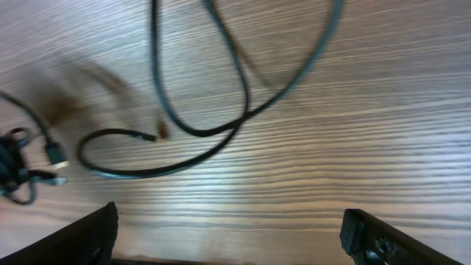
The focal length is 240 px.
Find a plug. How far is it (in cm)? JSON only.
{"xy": [56, 155], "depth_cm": 24.1}
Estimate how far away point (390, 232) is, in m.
0.072
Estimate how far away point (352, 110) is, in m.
0.212
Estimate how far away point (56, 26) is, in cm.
25.0
